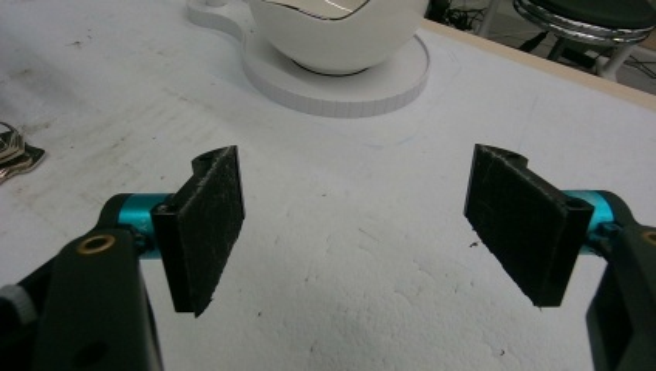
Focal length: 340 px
Judging by eye, the keys located at (17,155) are 21 cm from the camera.
Judging by eye, pixel (288,240) is 18 cm from the camera.
Judging by eye, pixel (252,130) is 24 cm from the camera.
